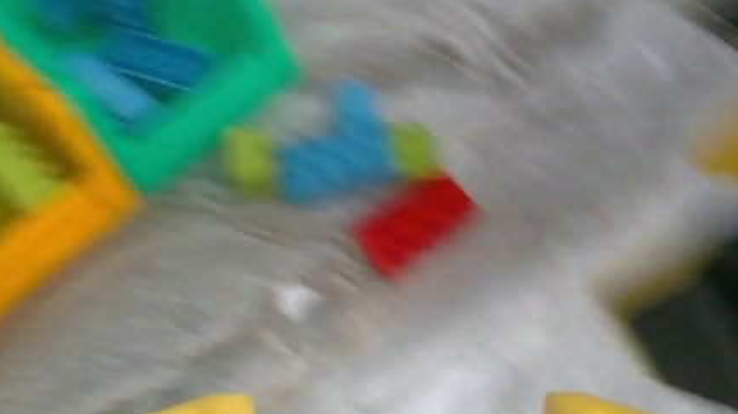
After rotating the picture a whole turn, is the smaller red brick at column 428, row 212 on the right or left of the light blue lego brick at column 131, row 103?
right
To move the view from the light blue lego brick at column 131, row 103 over to the smaller red brick at column 428, row 212, should the camera pan left or right?
right
